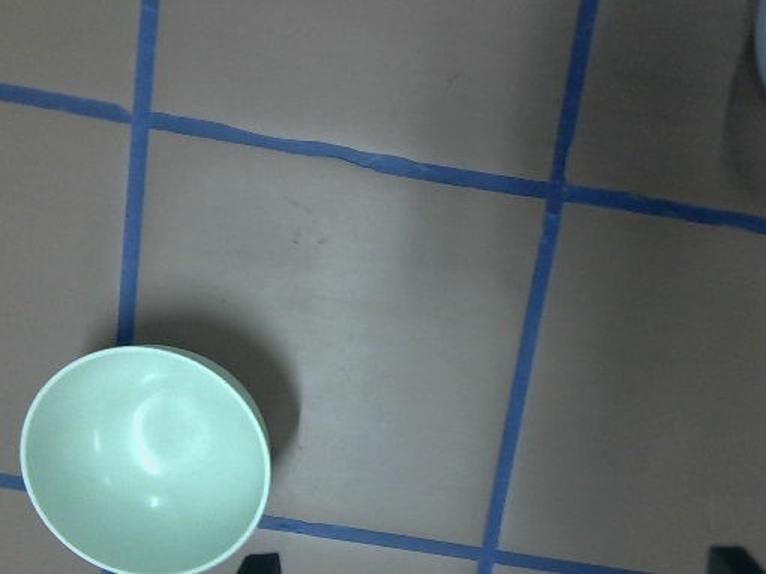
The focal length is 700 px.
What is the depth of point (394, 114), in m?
0.399
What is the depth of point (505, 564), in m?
0.458
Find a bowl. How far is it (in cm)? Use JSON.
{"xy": [147, 466], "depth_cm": 43.1}
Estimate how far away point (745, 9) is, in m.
0.389
